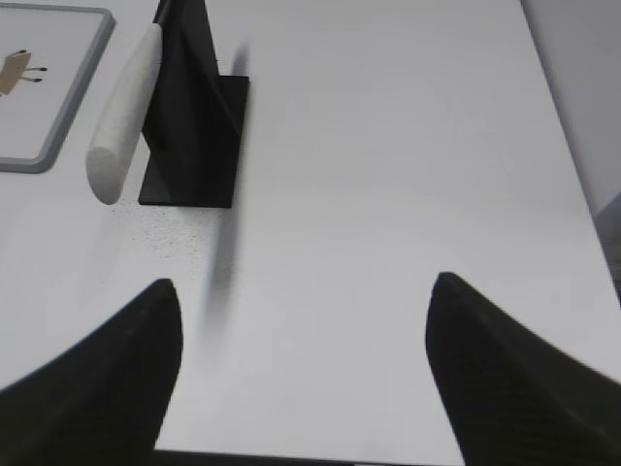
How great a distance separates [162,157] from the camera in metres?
0.352

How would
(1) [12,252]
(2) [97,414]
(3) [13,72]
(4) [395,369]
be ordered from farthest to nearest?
(3) [13,72] → (1) [12,252] → (4) [395,369] → (2) [97,414]

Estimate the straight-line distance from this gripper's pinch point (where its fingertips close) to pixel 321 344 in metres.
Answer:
0.237

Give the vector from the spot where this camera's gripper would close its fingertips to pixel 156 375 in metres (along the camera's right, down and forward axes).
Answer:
(-0.032, 0.009, -0.019)

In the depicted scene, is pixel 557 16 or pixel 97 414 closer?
pixel 97 414

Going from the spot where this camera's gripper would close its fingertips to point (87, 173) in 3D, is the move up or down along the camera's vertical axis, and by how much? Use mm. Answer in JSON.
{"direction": "up", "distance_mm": 47}

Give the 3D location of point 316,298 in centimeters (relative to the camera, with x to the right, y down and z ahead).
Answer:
(0.3, 6.4, 36.6)

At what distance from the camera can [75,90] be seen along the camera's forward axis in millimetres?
466

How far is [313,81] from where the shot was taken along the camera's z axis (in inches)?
19.30

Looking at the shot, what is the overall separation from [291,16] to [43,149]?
0.297 metres

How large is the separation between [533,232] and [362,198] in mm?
144

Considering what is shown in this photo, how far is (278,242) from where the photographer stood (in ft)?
1.284

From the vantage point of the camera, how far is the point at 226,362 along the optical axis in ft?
1.117

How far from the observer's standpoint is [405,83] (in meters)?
0.490

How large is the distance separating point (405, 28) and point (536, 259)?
29.6 cm

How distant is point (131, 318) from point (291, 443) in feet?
0.839

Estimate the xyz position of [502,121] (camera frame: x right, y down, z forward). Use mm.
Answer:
(183, -90, 463)

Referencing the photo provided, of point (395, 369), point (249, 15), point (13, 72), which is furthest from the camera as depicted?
point (249, 15)

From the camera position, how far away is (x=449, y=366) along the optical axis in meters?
0.107

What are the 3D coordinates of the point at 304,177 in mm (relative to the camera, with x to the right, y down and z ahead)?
(-7, -34, 426)

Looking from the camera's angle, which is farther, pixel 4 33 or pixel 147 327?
pixel 4 33

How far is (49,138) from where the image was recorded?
43.3 cm

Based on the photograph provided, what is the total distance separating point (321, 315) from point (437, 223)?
12.7cm

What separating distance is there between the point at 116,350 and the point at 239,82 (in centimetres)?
42.8

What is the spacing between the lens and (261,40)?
0.522 m

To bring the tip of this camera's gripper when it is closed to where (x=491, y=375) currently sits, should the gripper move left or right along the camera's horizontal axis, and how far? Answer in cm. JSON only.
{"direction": "right", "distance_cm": 3.4}

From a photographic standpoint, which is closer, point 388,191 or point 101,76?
point 388,191
